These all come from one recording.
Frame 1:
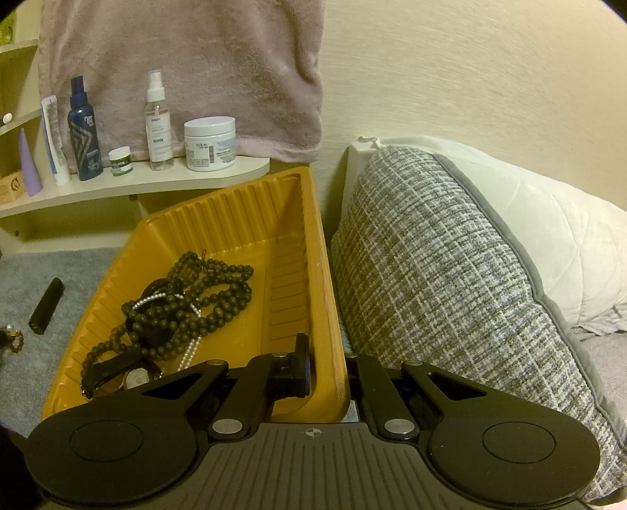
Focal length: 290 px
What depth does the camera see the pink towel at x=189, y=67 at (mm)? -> 274 mm
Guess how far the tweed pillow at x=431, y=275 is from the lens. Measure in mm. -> 195 mm
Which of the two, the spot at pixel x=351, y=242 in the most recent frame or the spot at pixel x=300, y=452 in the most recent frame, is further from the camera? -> The spot at pixel x=351, y=242 in the most recent frame
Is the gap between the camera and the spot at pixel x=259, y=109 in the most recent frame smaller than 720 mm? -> Yes
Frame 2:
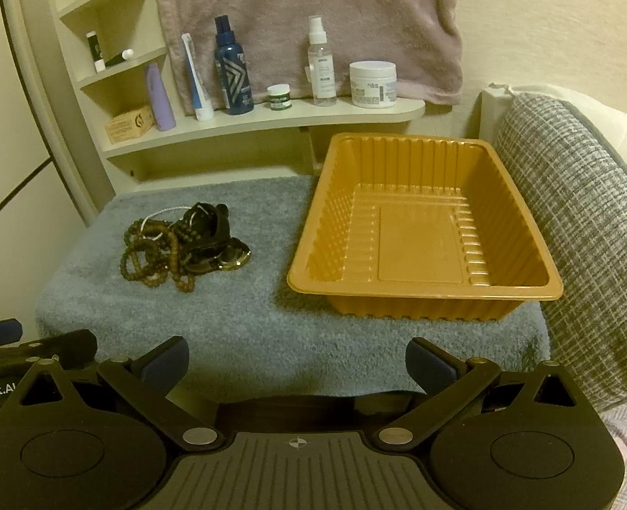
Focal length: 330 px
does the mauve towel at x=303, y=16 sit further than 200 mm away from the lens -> Yes
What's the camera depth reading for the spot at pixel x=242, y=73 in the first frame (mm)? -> 290 mm
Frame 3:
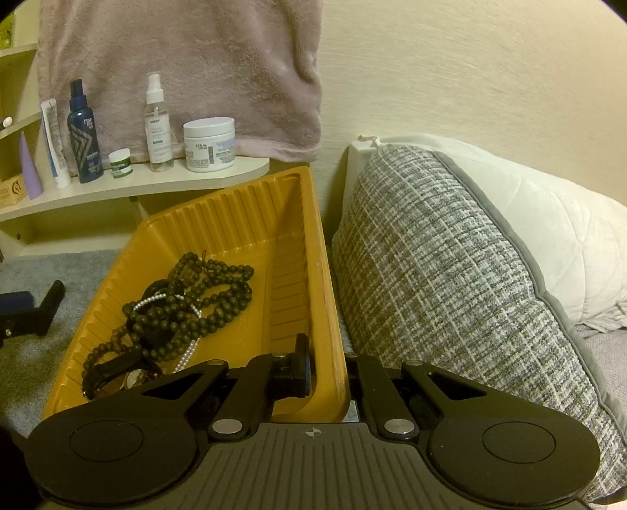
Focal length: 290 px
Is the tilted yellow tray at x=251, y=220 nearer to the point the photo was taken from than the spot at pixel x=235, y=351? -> No
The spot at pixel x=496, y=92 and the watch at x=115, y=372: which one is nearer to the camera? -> The watch at x=115, y=372
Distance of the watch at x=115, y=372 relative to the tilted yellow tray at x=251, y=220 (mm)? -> 211 mm
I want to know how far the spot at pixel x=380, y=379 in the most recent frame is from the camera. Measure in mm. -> 79 mm
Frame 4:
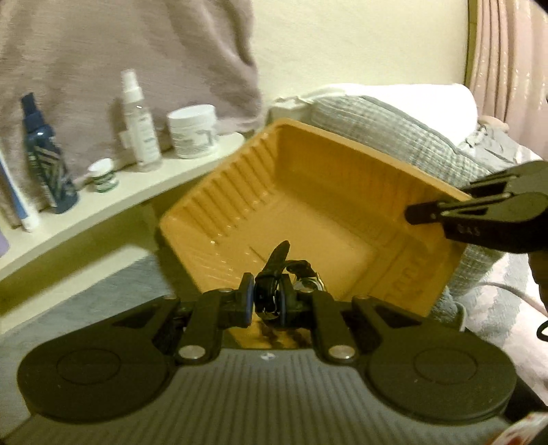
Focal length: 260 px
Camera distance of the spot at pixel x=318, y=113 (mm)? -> 367 mm
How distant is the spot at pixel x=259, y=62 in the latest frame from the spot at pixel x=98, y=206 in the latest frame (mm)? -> 357 mm
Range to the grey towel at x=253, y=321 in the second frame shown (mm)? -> 292 mm
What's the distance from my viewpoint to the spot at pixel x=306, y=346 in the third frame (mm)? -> 105 mm
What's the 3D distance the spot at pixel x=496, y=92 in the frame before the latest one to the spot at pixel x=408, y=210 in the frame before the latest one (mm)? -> 375 mm
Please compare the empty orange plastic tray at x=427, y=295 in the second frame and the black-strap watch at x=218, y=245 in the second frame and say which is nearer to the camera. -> The empty orange plastic tray
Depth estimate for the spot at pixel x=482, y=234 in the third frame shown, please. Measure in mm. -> 186 mm
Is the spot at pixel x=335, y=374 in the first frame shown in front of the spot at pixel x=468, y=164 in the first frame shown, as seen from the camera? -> Yes
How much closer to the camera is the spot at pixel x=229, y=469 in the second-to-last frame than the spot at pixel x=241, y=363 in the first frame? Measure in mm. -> 156 mm
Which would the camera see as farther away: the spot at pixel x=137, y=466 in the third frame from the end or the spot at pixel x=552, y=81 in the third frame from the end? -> The spot at pixel x=552, y=81 in the third frame from the end
